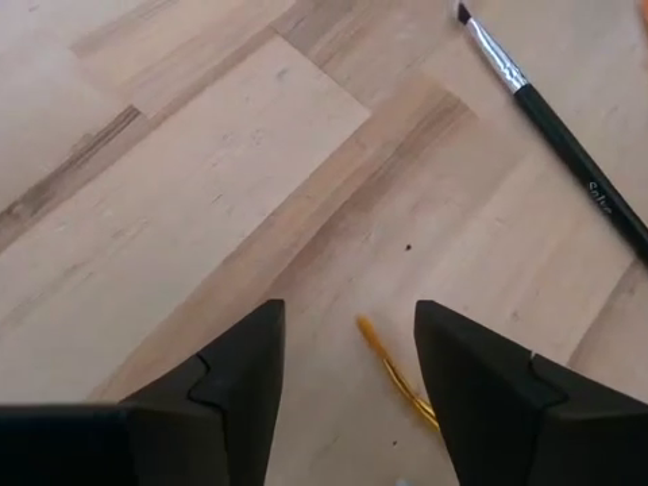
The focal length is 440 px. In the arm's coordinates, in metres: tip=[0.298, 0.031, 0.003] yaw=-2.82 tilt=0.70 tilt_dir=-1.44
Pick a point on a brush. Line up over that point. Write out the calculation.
Brush: pixel (613, 207)
Going straight down, the gripper lands at: (342, 330)
Gap right in the image ≈ 0.089 m
Gap up in the image ≈ 0.040 m
Image right, in the arm's axes = (cos(yaw), sin(yaw)) = (cos(-2.82), sin(-2.82)) = (-0.949, -0.316)
Image up, in the arm's axes = (-sin(yaw), cos(yaw)) = (0.316, -0.949)
Move = gap right * image right + gap up * image up = 0.089 * (-0.949, -0.316) + 0.040 * (0.316, -0.949) = (-0.072, -0.066) m
Goal = tip + move = (0.298, 0.031) + (-0.072, -0.066) = (0.226, -0.035) m
Length of the move = sqrt((-0.072)^2 + (-0.066)^2) = 0.098 m
Lined up to begin with (within 0.02 m)? 0.098 >= 0.02, so no
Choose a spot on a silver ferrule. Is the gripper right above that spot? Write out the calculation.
Silver ferrule: pixel (508, 72)
Going straight down, the gripper lands at: (342, 330)
Gap right in the image ≈ 0.059 m
Gap up in the image ≈ 0.089 m
Image right, in the arm's axes = (cos(yaw), sin(yaw)) = (cos(-2.82), sin(-2.82)) = (-0.949, -0.316)
Image up, in the arm's axes = (-sin(yaw), cos(yaw)) = (0.316, -0.949)
Move = gap right * image right + gap up * image up = 0.059 * (-0.949, -0.316) + 0.089 * (0.316, -0.949) = (-0.028, -0.103) m
Goal = tip + move = (0.298, 0.031) + (-0.028, -0.103) = (0.270, -0.072) m
Length of the move = sqrt((-0.028)^2 + (-0.103)^2) = 0.107 m
Lined up (within 0.02 m)? 0.107 >= 0.02, so no
